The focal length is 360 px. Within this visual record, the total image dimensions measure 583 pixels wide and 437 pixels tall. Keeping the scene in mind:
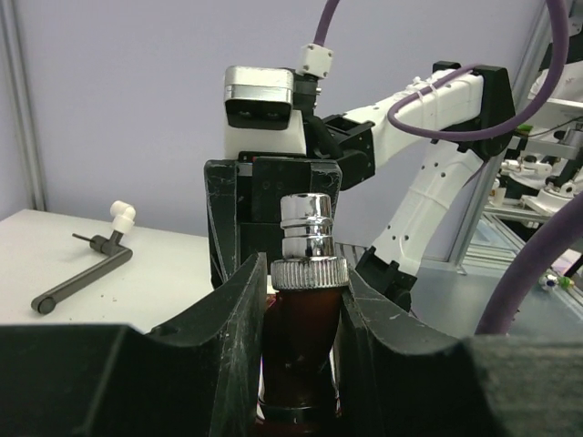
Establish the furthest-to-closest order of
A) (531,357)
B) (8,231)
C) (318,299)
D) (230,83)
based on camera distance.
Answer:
1. (8,231)
2. (230,83)
3. (318,299)
4. (531,357)

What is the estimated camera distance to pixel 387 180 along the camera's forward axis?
2.666ft

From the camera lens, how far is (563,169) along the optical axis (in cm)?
121.6

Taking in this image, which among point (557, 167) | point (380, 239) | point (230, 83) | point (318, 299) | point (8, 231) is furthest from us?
point (557, 167)

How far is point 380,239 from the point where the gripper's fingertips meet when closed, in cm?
41.1

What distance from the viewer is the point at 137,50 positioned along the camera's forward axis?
28.04 inches

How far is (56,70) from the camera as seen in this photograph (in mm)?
736

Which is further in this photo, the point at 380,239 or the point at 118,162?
the point at 118,162

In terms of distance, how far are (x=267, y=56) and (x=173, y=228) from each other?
0.46 metres

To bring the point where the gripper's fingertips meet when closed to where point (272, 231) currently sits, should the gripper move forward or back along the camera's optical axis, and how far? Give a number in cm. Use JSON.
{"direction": "forward", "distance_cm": 11.9}

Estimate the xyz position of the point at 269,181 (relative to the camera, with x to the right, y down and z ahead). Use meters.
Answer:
(-0.019, -0.026, 0.251)

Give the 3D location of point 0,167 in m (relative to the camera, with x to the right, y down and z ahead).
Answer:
(-0.623, -0.110, 0.741)

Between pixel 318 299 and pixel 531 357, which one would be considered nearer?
pixel 531 357

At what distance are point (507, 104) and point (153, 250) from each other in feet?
2.20

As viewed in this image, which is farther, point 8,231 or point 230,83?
point 8,231

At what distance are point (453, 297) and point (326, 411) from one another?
2.377 ft

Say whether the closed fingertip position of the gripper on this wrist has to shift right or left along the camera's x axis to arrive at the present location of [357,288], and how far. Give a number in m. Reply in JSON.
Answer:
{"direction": "right", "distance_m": 0.017}

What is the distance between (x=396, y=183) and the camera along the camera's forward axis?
814mm

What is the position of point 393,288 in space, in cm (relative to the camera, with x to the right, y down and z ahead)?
(14.1, 10.0, 51.7)

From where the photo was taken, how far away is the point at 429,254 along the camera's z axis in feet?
2.88

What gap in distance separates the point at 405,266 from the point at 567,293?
57.6 centimetres

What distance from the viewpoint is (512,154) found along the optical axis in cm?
118.1

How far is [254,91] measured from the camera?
20.9 cm

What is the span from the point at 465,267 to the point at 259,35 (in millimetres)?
702

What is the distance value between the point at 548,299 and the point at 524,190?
0.68 meters

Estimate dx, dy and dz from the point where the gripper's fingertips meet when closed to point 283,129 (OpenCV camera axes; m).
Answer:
(-0.009, -0.080, 0.092)

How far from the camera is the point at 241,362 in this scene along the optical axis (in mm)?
83
